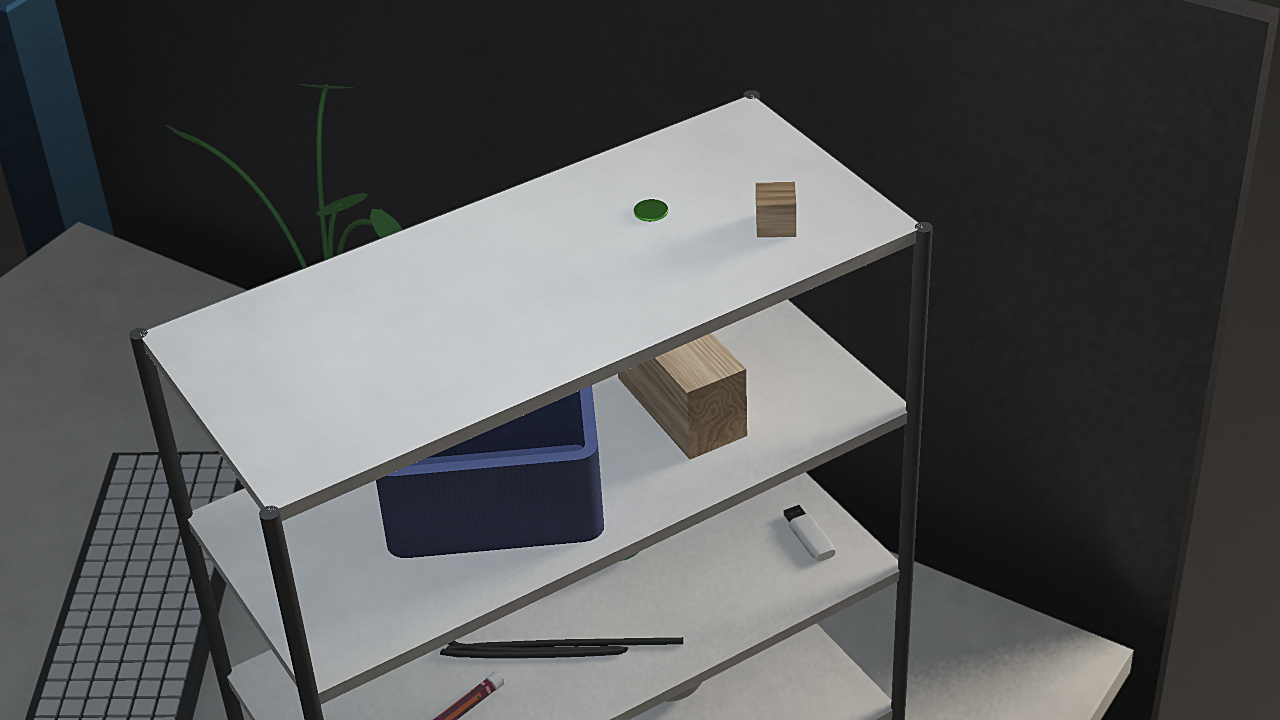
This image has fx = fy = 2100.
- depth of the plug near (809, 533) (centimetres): 137
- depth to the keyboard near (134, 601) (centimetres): 173
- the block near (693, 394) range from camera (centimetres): 122
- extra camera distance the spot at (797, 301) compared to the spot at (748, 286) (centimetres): 58
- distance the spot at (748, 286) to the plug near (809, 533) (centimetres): 28
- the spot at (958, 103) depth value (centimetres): 152
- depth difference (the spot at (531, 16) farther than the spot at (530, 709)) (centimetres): 43
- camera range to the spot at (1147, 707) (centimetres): 177
